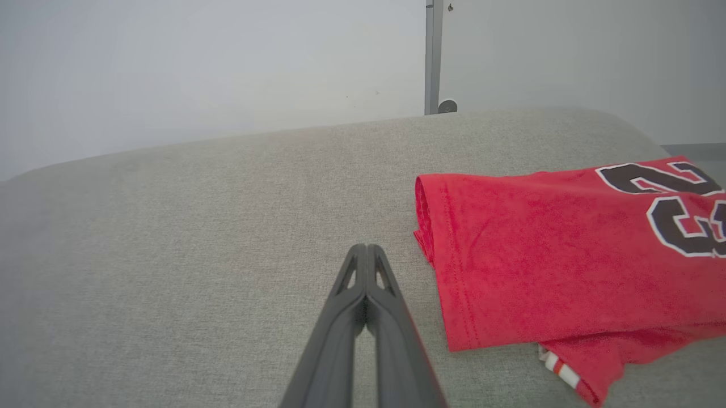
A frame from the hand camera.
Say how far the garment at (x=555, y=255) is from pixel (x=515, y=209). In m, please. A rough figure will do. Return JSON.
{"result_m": 0.04}

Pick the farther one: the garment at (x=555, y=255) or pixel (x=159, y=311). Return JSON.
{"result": "pixel (x=159, y=311)"}

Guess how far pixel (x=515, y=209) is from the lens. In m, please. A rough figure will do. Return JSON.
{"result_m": 0.20}

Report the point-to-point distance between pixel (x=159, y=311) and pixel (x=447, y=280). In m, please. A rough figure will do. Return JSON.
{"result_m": 0.23}

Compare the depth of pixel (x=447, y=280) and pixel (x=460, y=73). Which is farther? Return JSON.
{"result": "pixel (x=460, y=73)"}

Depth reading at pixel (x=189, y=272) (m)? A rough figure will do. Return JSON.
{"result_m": 0.24}

